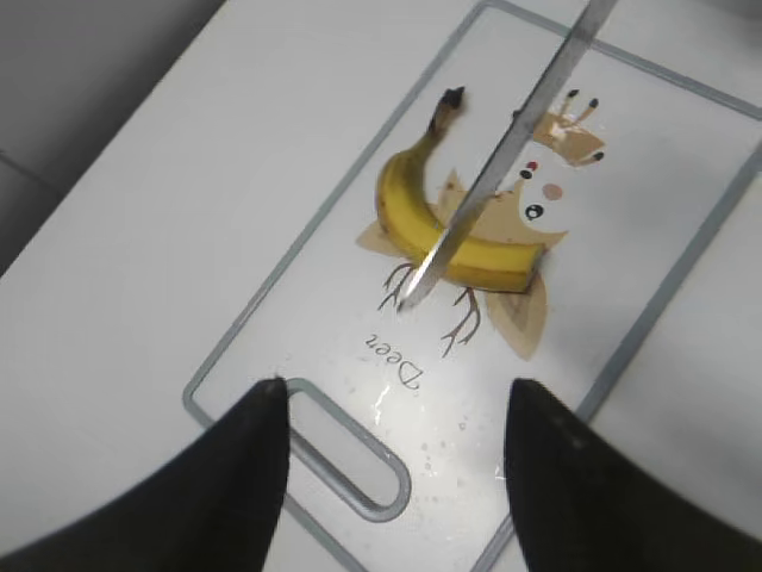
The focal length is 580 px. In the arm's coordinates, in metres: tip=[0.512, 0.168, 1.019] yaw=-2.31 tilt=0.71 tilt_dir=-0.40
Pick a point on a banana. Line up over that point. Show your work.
Banana: pixel (485, 265)
Going straight down, the gripper lands at: (502, 446)
Error right in the picture ≈ -0.002 m
Error up in the picture ≈ 0.103 m
Picture right, in the arm's axes = (cos(yaw), sin(yaw)) = (cos(-2.31), sin(-2.31)) = (-0.674, -0.739)
Picture up, in the arm's axes = (-sin(yaw), cos(yaw)) = (0.739, -0.674)
Move = error right · picture right + error up · picture up = -0.002 · (-0.674, -0.739) + 0.103 · (0.739, -0.674) = (0.077, -0.068) m
Target = tip + move = (0.512, 0.168) + (0.077, -0.068) = (0.589, 0.100) m
Distance to move = √(0.077² + (-0.068)²) = 0.103 m
Lined up before the move (within 0.02 m)? 0.103 ≥ 0.02, so no
